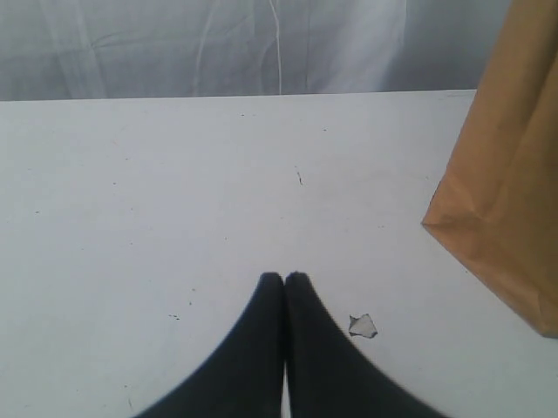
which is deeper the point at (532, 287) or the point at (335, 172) The point at (335, 172).
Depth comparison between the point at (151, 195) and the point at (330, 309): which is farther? The point at (151, 195).
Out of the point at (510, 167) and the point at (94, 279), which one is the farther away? The point at (94, 279).
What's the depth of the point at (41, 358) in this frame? 11.4 inches.
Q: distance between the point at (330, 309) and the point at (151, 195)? 9.3 inches.
